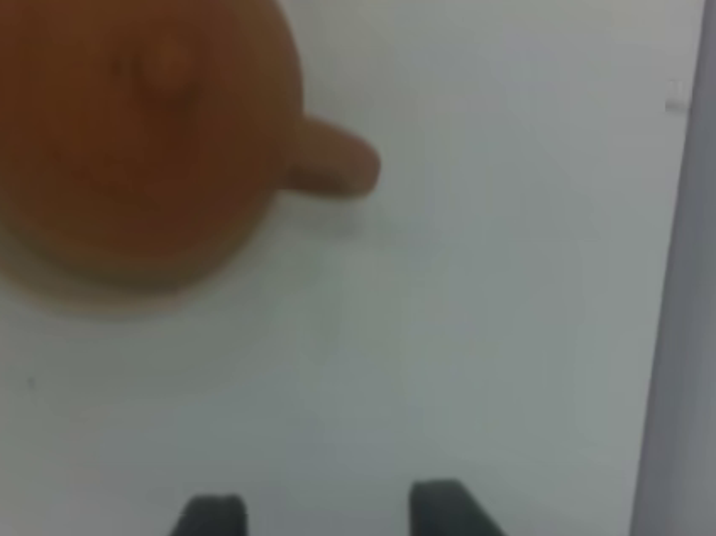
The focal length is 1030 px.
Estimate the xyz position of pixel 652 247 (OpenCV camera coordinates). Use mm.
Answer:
(109, -8, 395)

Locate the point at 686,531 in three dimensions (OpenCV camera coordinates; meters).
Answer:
(0.113, 0.092, 0.369)

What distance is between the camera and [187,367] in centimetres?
30.3

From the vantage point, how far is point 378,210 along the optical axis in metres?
0.336

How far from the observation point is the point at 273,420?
31.5cm

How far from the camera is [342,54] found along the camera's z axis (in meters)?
0.334

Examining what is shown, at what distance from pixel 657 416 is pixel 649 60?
0.133 metres

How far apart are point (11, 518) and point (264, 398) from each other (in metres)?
0.081

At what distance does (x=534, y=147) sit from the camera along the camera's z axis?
36.9 cm

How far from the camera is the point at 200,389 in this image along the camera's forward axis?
30.5 centimetres

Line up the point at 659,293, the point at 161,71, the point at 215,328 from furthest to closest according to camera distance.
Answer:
1. the point at 659,293
2. the point at 215,328
3. the point at 161,71

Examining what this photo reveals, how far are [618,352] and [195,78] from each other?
21.1 centimetres

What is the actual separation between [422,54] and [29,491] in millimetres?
187

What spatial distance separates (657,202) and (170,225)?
0.696 ft

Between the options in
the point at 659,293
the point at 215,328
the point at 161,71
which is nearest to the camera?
the point at 161,71

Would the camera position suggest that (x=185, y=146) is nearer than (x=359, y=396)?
Yes

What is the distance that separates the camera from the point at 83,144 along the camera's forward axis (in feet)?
0.766

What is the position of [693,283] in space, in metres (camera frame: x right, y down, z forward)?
(0.123, 0.006, 0.393)

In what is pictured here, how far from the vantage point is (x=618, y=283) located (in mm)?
386

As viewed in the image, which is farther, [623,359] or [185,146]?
[623,359]

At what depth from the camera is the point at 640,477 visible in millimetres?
389
